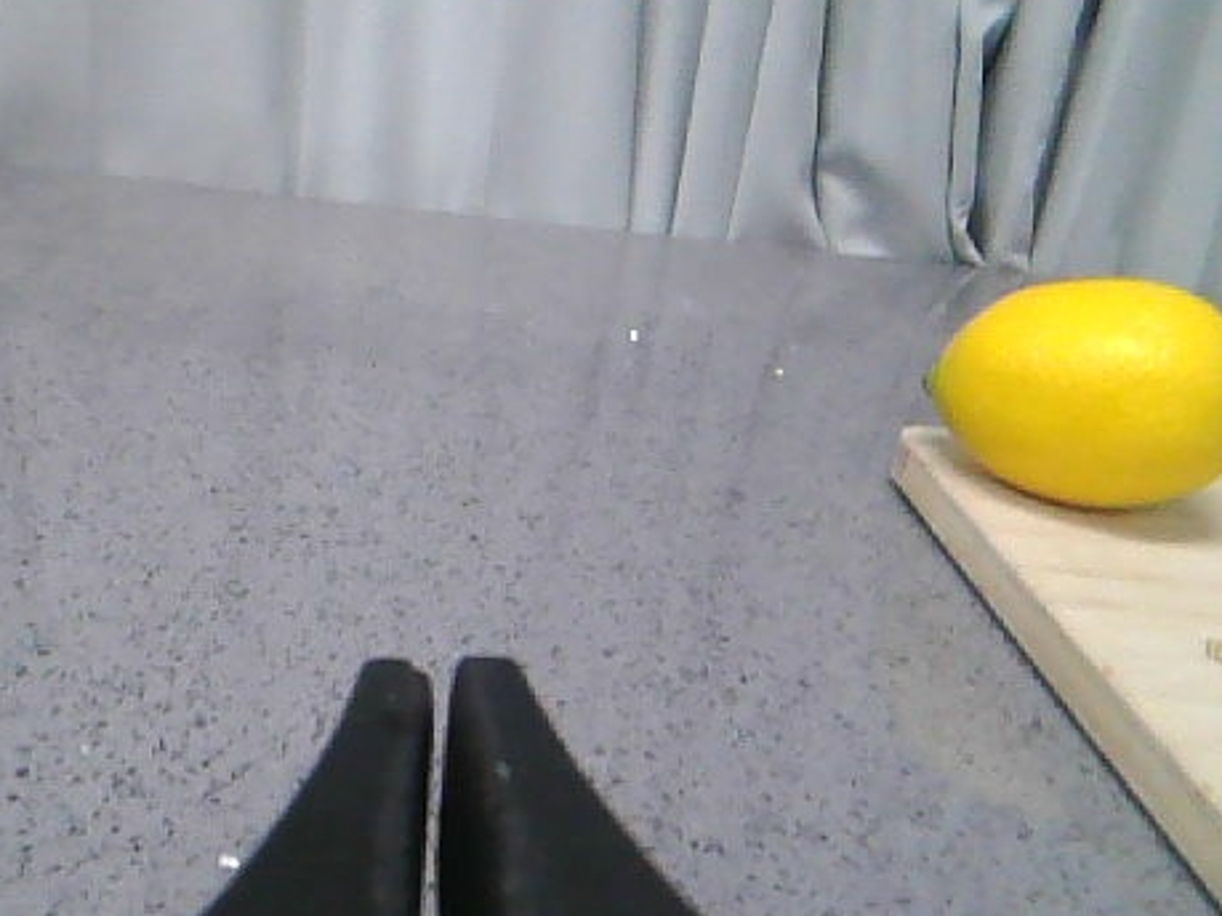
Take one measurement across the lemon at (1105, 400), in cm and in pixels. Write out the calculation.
Actual size ≈ 6.8 cm
Opposite edges: (1043, 286), (1159, 498)
Size in pixels = √((1159 − 1043)² + (498 − 286)²) = 242 px
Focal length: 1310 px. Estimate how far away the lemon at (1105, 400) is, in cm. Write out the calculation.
Depth = focal length × actual size ÷ size in pixels = 1310 × 6.8 ÷ 242 = 36.8 cm
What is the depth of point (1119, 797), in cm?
29.2
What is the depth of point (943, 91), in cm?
72.4
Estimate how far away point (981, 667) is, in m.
0.340
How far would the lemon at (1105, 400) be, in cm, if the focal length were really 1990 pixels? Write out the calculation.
Depth = focal length × actual size ÷ size in pixels = 1990 × 6.8 ÷ 242 = 55.9 cm
